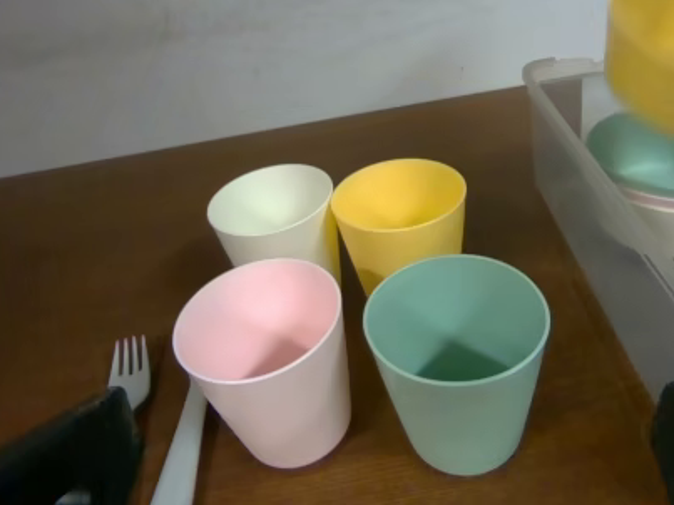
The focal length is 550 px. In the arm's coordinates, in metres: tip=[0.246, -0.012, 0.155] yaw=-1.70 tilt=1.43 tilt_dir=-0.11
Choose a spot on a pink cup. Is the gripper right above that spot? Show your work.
Pink cup: pixel (260, 351)
Spot straight below the gripper: below the picture
Offset right in the picture ≈ -0.090 m
Offset up in the picture ≈ 0.139 m
Picture right, in the arm's axes = (cos(yaw), sin(yaw)) = (cos(-1.70), sin(-1.70)) = (-0.129, -0.992)
Picture up, in the arm's axes = (-sin(yaw), cos(yaw)) = (0.992, -0.129)
Move = offset right × picture right + offset up × picture up = -0.090 × (-0.129, -0.992) + 0.139 × (0.992, -0.129) = (0.149, 0.071) m
Target = tip + move = (0.246, -0.012) + (0.149, 0.071) = (0.395, 0.059) m
Distance to move = √(0.149² + 0.071²) = 0.165 m
Lined up (within 0.02 m)? 0.165 ≥ 0.02, so no
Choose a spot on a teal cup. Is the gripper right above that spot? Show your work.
Teal cup: pixel (457, 310)
Spot straight below the gripper: below the picture
Offset right in the picture ≈ 0.015 m
Offset up in the picture ≈ 0.137 m
Picture right, in the arm's axes = (cos(yaw), sin(yaw)) = (cos(-1.70), sin(-1.70)) = (-0.129, -0.992)
Picture up, in the arm's axes = (-sin(yaw), cos(yaw)) = (0.992, -0.129)
Move = offset right × picture right + offset up × picture up = 0.015 × (-0.129, -0.992) + 0.137 × (0.992, -0.129) = (0.134, -0.033) m
Target = tip + move = (0.246, -0.012) + (0.134, -0.033) = (0.380, -0.045) m
Distance to move = √(0.134² + (-0.033)²) = 0.138 m
Lined up (within 0.02 m)? 0.138 ≥ 0.02, so no
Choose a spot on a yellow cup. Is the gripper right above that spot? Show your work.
Yellow cup: pixel (402, 196)
Spot straight below the gripper: below the picture
Offset right in the picture ≈ -0.010 m
Offset up in the picture ≈ 0.235 m
Picture right, in the arm's axes = (cos(yaw), sin(yaw)) = (cos(-1.70), sin(-1.70)) = (-0.129, -0.992)
Picture up, in the arm's axes = (-sin(yaw), cos(yaw)) = (0.992, -0.129)
Move = offset right × picture right + offset up × picture up = -0.010 × (-0.129, -0.992) + 0.235 × (0.992, -0.129) = (0.234, -0.020) m
Target = tip + move = (0.246, -0.012) + (0.234, -0.020) = (0.480, -0.032) m
Distance to move = √(0.234² + (-0.020)²) = 0.235 m
Lined up (within 0.02 m)? 0.235 ≥ 0.02, so no
